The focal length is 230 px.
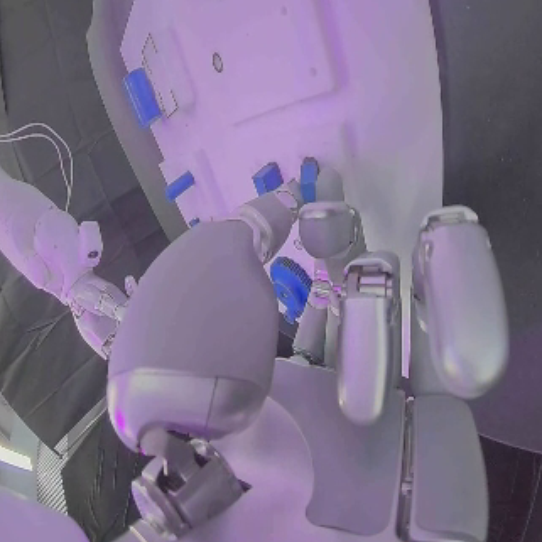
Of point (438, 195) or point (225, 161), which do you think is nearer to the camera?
point (438, 195)

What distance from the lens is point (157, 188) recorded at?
47.9 cm

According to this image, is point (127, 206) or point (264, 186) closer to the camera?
point (264, 186)

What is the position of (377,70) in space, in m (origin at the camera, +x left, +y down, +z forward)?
(-0.049, -0.072, 0.080)

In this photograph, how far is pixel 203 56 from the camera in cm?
14.1

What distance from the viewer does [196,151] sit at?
0.759ft

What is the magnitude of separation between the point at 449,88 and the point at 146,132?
0.442 m

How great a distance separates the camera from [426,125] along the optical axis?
8.1 cm

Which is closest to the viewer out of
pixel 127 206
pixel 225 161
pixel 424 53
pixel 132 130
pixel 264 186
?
pixel 424 53

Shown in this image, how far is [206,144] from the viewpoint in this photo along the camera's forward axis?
0.219 meters

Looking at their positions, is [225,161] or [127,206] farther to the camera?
[127,206]

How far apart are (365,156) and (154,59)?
0.674 ft

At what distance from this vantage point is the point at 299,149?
13.3cm

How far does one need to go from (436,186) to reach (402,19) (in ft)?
0.216

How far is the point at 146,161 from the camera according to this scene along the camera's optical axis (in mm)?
437

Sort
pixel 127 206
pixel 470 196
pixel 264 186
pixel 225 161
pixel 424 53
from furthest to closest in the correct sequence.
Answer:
pixel 127 206 > pixel 225 161 > pixel 264 186 > pixel 470 196 > pixel 424 53

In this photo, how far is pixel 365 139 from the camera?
0.348 ft

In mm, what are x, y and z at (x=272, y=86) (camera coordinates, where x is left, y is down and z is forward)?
(0, -87, 118)

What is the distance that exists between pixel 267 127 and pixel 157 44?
12.8cm

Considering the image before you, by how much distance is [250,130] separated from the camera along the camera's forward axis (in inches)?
6.38

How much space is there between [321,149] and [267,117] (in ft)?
0.158

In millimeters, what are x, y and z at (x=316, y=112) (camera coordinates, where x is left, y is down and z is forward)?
(-26, -72, 116)

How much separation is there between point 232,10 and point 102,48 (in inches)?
17.43
